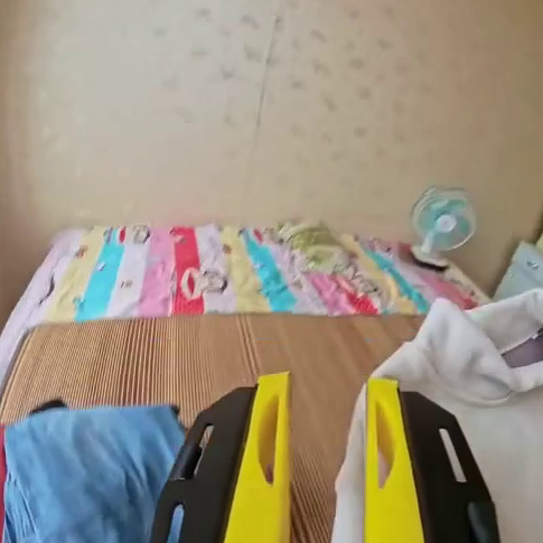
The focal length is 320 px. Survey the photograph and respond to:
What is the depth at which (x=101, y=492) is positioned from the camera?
0.330 metres

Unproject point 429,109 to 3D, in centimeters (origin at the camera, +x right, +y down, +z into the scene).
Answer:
(95.8, -116.7, 189.7)

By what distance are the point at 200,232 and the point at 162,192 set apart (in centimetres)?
34.1

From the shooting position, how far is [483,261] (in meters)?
2.524

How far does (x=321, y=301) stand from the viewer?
1375 millimetres

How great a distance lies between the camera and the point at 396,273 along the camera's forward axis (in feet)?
5.904

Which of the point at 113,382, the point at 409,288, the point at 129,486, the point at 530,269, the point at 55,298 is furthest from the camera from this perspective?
the point at 530,269

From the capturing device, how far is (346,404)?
33.19 inches

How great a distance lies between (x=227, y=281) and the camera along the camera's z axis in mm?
1409

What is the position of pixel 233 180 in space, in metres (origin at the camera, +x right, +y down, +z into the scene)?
(-0.234, -0.548, 1.939)

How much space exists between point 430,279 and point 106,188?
2001mm

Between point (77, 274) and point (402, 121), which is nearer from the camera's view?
point (77, 274)

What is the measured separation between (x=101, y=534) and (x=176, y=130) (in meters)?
1.871

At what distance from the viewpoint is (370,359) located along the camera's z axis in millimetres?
1046

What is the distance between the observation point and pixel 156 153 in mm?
1782

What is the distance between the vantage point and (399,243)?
229.7cm

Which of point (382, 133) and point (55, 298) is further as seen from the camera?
point (382, 133)

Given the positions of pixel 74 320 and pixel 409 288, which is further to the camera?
pixel 409 288

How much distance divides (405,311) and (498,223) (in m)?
1.765

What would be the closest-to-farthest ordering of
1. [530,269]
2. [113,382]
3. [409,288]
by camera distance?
[113,382]
[409,288]
[530,269]

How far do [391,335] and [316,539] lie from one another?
2.931ft

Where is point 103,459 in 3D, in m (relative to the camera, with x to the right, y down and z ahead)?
(-0.259, 0.244, 0.374)

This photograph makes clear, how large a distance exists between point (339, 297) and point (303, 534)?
1075 mm
